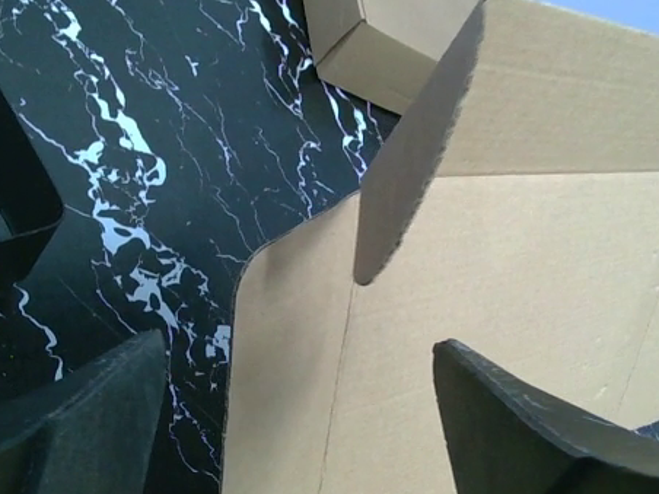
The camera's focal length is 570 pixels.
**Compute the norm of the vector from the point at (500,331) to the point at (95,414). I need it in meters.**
Best guess: 0.186 meters.

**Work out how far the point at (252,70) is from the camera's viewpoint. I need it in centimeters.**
43.6 centimeters, roughly.

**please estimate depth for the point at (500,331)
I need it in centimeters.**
Roughly 24.3 centimeters from the viewpoint.

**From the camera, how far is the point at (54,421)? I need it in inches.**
Somewhere near 3.2 inches.

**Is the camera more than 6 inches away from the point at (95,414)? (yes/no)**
no

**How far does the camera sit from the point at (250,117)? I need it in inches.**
The depth is 16.2 inches.

